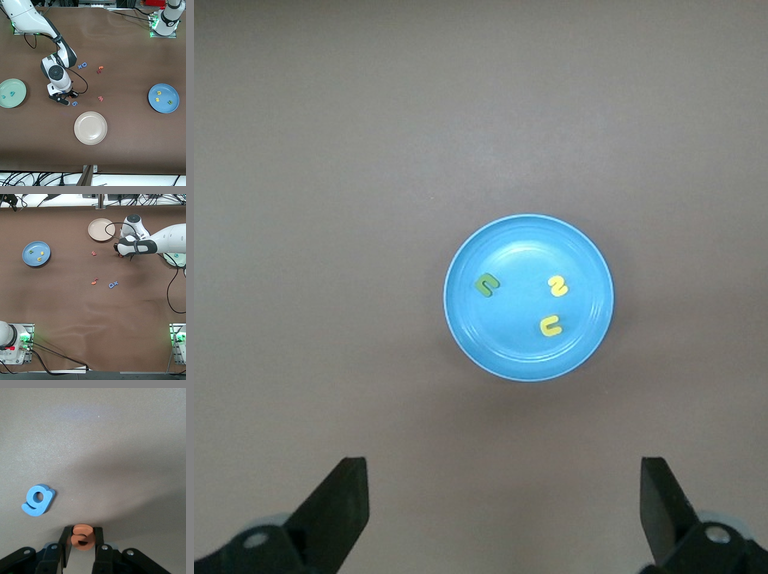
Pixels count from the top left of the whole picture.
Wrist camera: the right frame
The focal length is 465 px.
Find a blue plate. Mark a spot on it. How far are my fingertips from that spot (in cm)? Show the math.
Where the fingertips would meet: at (505, 467), depth ≈ 16.4 cm
Blue plate: at (513, 341), depth ≈ 56.3 cm
Forward = object depth - fingertip depth = 56.3 - 16.4 = 39.9 cm
Right of the fingertips ≈ -1.5 cm
Down from the fingertips ≈ -0.3 cm
Total distance = √(forward² + right² + down²) = √(39.9² + (-1.5)² + (-0.3)²) = 39.9 cm
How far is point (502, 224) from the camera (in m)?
0.534
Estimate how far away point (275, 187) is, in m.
0.543
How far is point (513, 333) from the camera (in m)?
0.562
